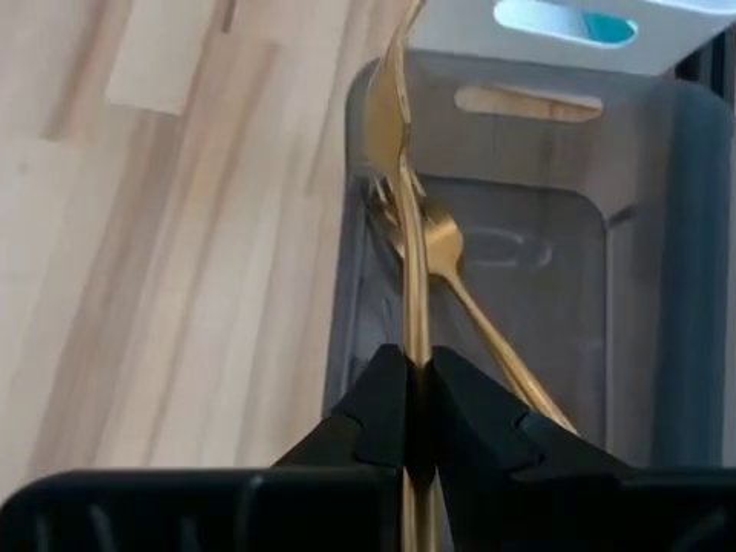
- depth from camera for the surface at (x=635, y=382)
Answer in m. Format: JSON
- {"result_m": 0.225}
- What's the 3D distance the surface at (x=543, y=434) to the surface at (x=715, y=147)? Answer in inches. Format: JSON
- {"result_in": 8.6}
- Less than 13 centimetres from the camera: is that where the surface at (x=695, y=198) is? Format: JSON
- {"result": false}
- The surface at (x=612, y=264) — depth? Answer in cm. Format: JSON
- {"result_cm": 23.6}
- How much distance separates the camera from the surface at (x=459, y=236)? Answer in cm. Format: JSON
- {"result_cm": 19.9}
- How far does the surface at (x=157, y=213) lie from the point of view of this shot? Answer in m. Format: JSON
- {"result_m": 0.240}
